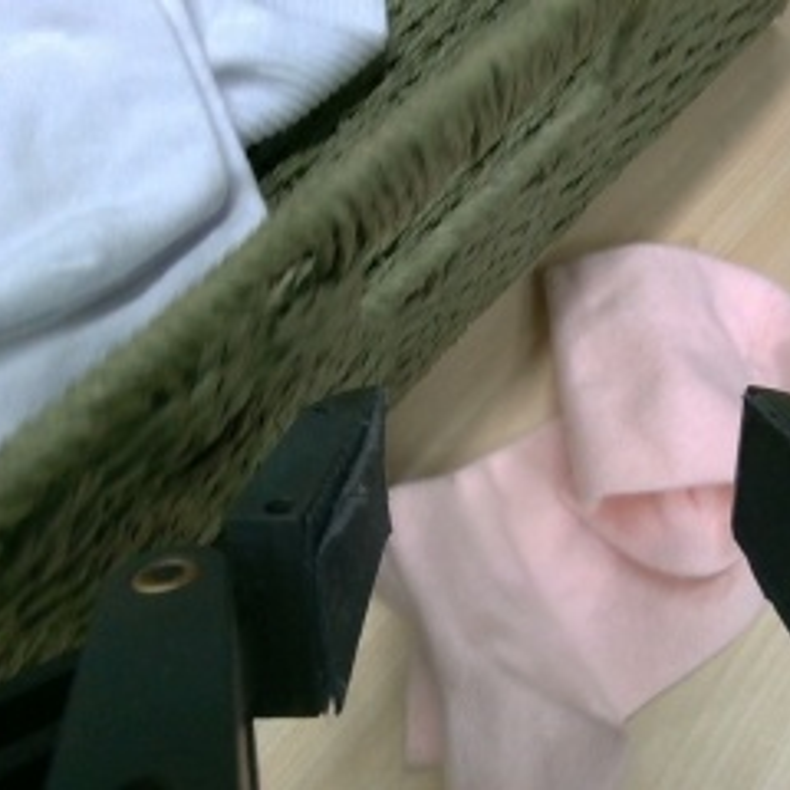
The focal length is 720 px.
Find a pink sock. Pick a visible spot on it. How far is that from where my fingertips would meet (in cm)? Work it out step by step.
Where the fingertips would meet: at (555, 442), depth ≈ 11.4 cm
Pink sock: at (567, 574), depth ≈ 20.2 cm
Ahead = object depth − fingertip depth = 20.2 − 11.4 = 8.8 cm
Right of the fingertips ≈ 1.1 cm
Down from the fingertips ≈ 4.3 cm
Straight-line distance = √(ahead² + right² + down²) = √(8.8² + 1.1² + 4.3²) = 9.9 cm
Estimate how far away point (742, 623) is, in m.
0.202
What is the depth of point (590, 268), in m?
0.219
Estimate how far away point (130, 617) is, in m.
0.061
